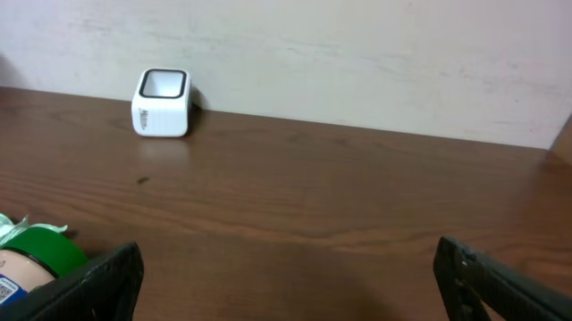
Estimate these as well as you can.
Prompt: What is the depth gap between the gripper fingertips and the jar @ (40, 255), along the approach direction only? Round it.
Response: ~9 cm.

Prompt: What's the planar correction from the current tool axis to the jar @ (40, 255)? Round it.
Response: Left 17 cm, down 8 cm.

